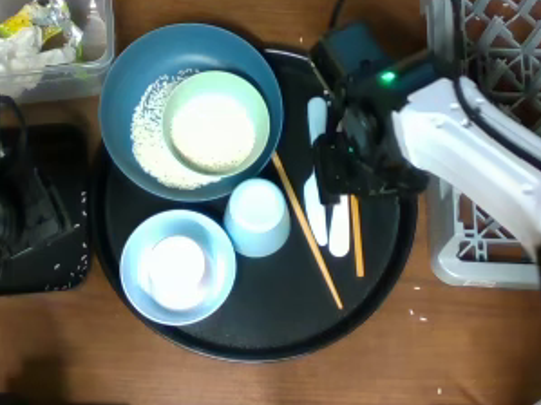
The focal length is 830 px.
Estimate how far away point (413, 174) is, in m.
0.803
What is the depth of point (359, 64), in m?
0.706
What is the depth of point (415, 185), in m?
0.799
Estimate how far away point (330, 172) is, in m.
0.799
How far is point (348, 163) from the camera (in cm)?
78.5
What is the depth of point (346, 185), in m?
0.795
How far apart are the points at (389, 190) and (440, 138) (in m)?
0.225
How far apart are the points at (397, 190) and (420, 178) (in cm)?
2.7
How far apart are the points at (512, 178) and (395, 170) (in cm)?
23.8
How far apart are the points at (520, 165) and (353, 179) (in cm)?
28.0
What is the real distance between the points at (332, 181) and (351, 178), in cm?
1.9
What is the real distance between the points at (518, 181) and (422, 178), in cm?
28.7
